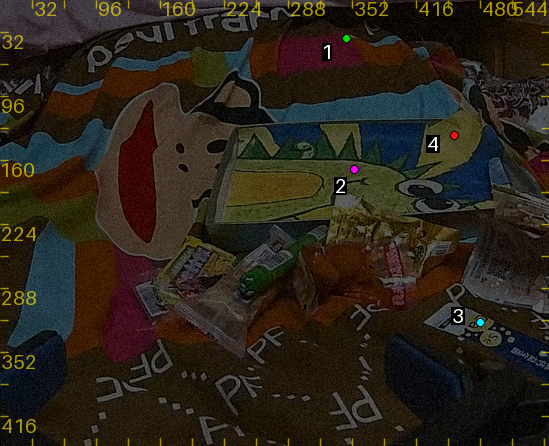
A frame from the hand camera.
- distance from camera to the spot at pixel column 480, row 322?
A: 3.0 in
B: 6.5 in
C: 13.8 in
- C
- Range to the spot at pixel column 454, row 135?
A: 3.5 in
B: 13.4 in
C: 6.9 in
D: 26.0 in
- D
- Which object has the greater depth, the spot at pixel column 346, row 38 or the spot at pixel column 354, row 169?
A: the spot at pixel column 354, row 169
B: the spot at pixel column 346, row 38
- B
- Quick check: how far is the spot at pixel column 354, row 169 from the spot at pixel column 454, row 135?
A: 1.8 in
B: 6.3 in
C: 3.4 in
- B
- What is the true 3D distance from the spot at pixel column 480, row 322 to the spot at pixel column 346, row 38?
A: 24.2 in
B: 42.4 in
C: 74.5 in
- A
